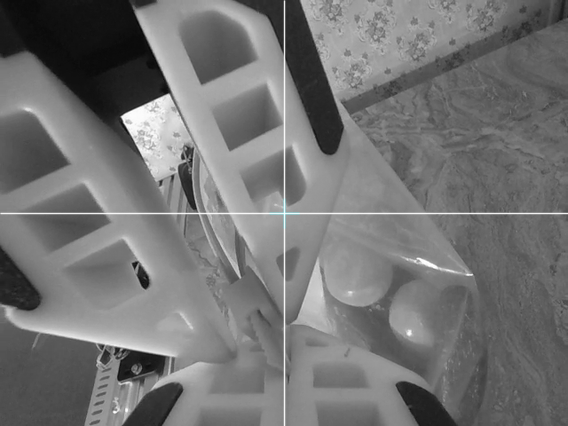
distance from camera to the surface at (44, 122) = 5 centimeters
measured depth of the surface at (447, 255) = 39 centimeters
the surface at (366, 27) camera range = 56 centimeters
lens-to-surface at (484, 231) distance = 38 centimeters
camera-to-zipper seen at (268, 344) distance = 7 centimeters
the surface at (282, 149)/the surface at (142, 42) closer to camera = the surface at (282, 149)
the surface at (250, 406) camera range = 6 centimeters
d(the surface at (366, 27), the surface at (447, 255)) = 40 centimeters
